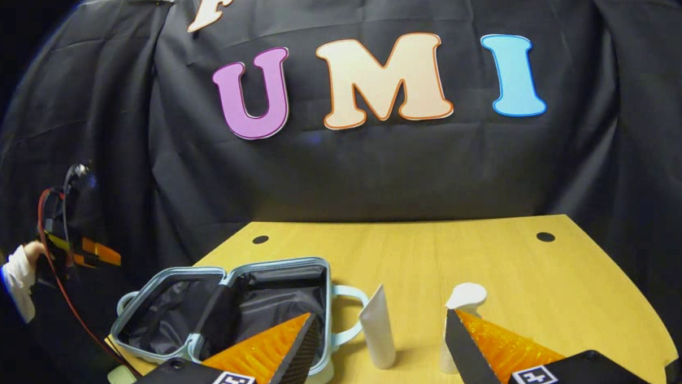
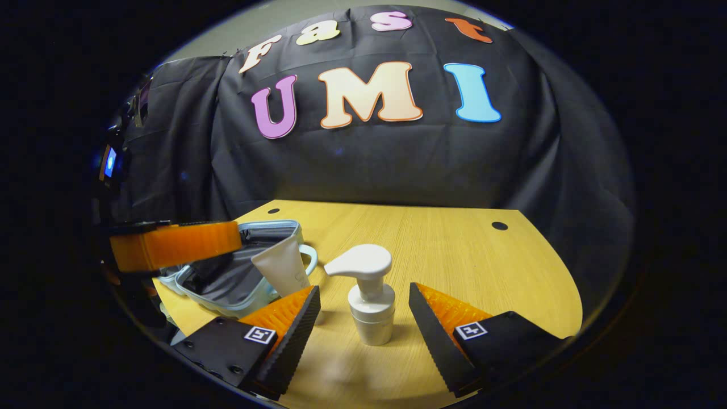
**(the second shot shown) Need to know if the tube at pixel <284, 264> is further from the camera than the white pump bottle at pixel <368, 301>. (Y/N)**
Y

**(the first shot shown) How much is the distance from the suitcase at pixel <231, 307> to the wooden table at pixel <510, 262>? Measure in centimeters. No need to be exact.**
64 centimetres

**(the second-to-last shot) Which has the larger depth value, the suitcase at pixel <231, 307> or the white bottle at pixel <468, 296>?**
The suitcase

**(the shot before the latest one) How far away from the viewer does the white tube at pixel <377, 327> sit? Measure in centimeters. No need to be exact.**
27 centimetres

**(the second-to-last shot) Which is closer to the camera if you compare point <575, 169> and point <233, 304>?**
Point <233, 304>

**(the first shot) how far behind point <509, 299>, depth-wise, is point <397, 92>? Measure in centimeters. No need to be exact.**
29 centimetres

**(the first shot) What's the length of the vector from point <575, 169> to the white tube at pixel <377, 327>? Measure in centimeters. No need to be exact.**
82 centimetres

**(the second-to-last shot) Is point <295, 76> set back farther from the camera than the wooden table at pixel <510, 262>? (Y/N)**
Y

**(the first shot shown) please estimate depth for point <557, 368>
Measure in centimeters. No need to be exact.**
5 centimetres

